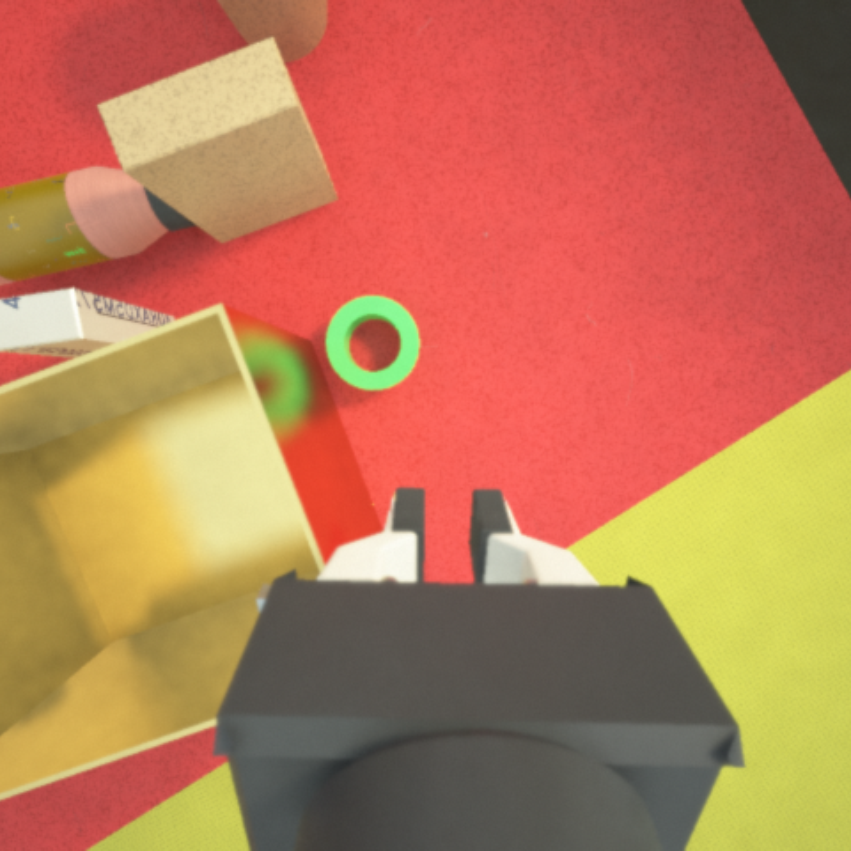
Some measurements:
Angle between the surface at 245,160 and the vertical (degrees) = 0
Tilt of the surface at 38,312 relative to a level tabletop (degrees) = 0
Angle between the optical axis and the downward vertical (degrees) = 5
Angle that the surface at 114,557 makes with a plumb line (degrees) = 90
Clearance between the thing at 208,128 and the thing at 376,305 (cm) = 6
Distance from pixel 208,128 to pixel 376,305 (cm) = 11
